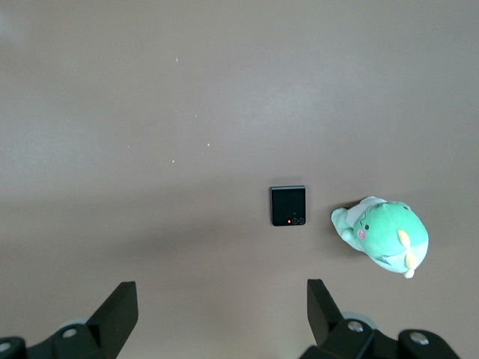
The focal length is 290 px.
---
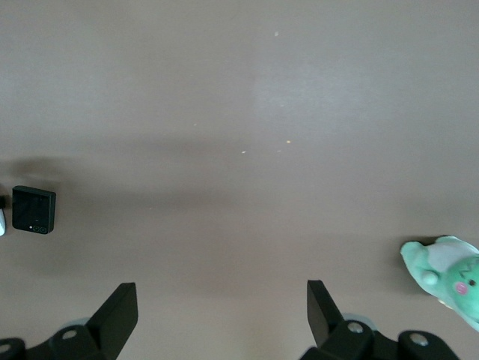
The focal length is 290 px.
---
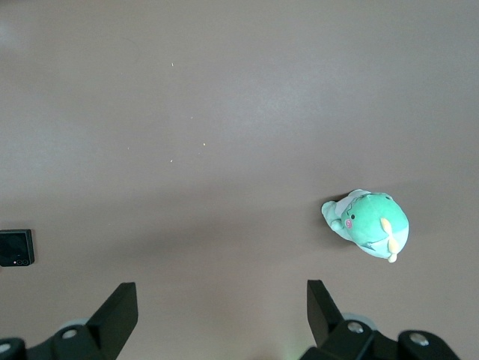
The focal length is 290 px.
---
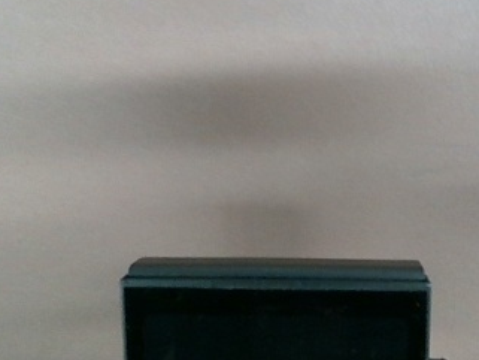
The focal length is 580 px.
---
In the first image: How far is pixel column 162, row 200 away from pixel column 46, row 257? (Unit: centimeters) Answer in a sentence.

The actual distance between pixel column 162, row 200 and pixel column 46, row 257 is close to 29.9 cm.

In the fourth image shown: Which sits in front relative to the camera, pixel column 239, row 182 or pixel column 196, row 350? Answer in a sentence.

Looking at pixel column 239, row 182 and pixel column 196, row 350, the camera sits closer to pixel column 196, row 350.

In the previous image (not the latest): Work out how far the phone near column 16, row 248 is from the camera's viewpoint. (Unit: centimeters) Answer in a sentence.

Along the camera's viewing axis, the phone near column 16, row 248 is 65.2 cm out.

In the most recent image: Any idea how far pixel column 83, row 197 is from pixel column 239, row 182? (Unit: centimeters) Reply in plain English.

Straight-line distance, pixel column 83, row 197 to pixel column 239, row 182: 6.8 cm.

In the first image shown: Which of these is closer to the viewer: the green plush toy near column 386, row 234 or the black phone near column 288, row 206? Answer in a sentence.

Comparing the green plush toy near column 386, row 234 with the black phone near column 288, row 206, the nearer to the camera is the green plush toy.

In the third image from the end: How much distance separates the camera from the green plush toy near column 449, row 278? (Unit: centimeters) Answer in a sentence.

The range from the camera to the green plush toy near column 449, row 278 is 42.7 cm.

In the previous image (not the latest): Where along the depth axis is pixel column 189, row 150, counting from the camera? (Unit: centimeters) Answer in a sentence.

The z-distance from the camera to pixel column 189, row 150 is 63.4 cm.

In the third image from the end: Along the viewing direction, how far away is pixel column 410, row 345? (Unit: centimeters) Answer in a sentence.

Pixel column 410, row 345 sits 9.3 cm from the camera.

